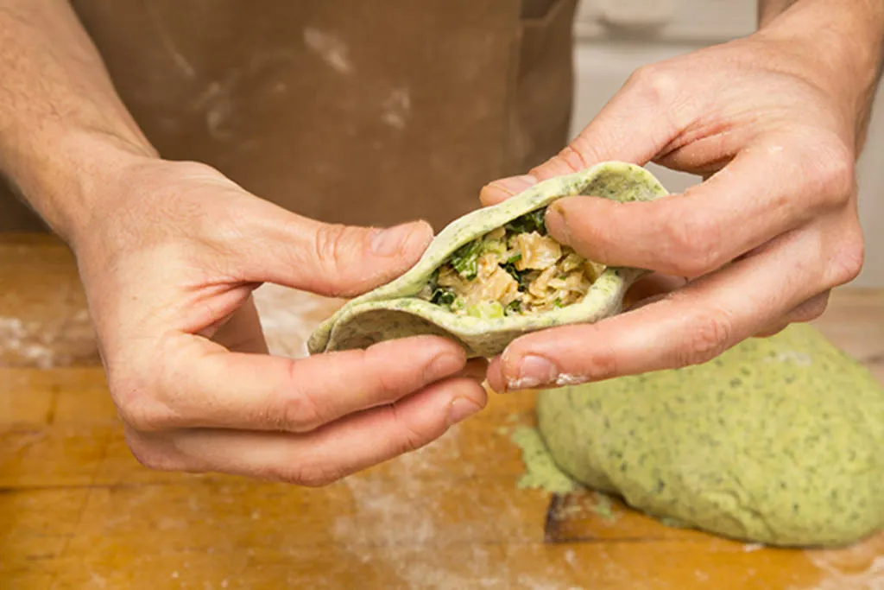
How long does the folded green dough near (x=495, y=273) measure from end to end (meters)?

I make the folded green dough near (x=495, y=273) about 0.120 m.

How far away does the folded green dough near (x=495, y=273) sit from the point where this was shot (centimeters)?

It's about 36.5 cm away.

